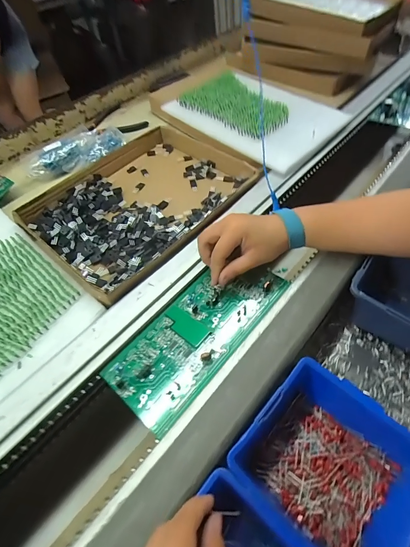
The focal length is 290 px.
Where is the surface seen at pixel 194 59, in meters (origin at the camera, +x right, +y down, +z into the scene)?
(-0.029, -0.581, 0.782)

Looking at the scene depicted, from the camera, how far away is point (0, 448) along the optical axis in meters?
0.261

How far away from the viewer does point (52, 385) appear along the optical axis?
0.949 ft

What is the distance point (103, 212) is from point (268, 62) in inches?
23.19

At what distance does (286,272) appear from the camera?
496 mm

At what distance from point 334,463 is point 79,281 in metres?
0.344

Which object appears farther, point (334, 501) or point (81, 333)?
point (81, 333)

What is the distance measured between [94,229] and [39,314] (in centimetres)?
14.6

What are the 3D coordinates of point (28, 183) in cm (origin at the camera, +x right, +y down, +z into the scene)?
(-31.2, -15.9, 51.1)

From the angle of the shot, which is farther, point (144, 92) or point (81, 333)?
point (144, 92)

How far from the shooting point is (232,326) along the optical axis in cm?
32.4

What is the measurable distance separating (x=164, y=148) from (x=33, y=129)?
26.4cm

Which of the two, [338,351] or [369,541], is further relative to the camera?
[338,351]

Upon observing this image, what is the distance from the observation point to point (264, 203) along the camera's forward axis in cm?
42.6

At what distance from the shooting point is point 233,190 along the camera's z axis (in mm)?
481

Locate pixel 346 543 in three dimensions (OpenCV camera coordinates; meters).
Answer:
(0.111, 0.212, 0.226)

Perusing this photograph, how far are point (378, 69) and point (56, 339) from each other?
3.456 feet

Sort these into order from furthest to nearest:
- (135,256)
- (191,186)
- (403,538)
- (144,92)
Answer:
(144,92) > (191,186) > (135,256) > (403,538)

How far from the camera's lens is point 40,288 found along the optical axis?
368mm

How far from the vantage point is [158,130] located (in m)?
0.555

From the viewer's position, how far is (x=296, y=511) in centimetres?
24.2

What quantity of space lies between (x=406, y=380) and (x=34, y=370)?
0.393 meters

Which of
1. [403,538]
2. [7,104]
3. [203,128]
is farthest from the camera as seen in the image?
[7,104]
